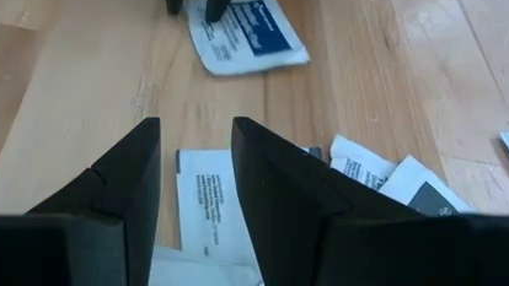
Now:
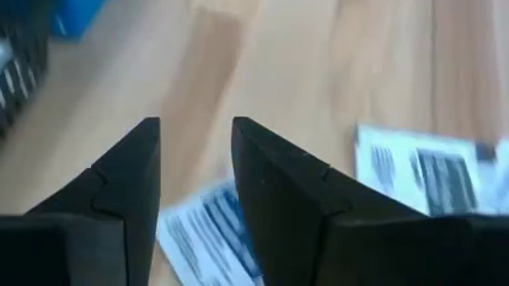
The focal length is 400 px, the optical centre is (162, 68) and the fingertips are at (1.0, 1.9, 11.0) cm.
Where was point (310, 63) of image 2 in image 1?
[122, 79]
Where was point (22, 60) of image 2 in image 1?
out of view
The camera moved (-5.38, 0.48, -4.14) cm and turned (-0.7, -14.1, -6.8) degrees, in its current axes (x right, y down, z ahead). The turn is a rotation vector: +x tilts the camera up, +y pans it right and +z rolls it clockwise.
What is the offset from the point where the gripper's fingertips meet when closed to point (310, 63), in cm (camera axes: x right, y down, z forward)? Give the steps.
Same point in image 1: (122, 79)
Lens distortion: small
Without the rotation = (122, 79) rotated by (0.7, 14.1, 6.8) degrees = (220, 75)
Disparity in x = 220 − 310 = -90 px
Pixels from centre = 220 − 162 = 58 px
Depth = (focal length × move right − pixels from centre × move ahead) ÷ disparity = (400 × (-5.38) − 58 × (-4.14)) ÷ (-90) = (-2152 − (-240.12)) ÷ (-90) = -1911.88 ÷ (-90) = 21.2 cm
Right of the camera = (x − centre x) × depth ÷ focal length = (310 − 162) × 21.2 ÷ 400 = 7.8 cm
Down from the camera = (y − centre y) × depth ÷ focal length = (63 − 68) × 21.2 ÷ 400 = -0.3 cm
Offset = (right, down, depth) − fingertips = (7.8, -0.3, 21.2) − (1.0, 1.9, 11.0) = (6.8, -2.2, 10.2) cm
If I closed now, would that point be between the fingertips? no
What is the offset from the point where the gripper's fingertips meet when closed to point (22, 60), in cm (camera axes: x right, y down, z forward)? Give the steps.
Same point in image 1: out of view, so can't triangulate
Depth ≈ 16.6 cm
Right of the camera = (x − centre x) × depth ÷ focal length = (22 − 162) × 16.6 ÷ 400 = -5.8 cm
Down from the camera = (y − centre y) × depth ÷ focal length = (60 − 68) × 16.6 ÷ 400 = -0.3 cm
Offset = (right, down, depth) − fingertips = (-5.8, -0.3, 16.6) − (1.0, 1.9, 11.0) = (-6.8, -2.2, 5.6) cm
If I closed now, would that point be between the fingertips? no
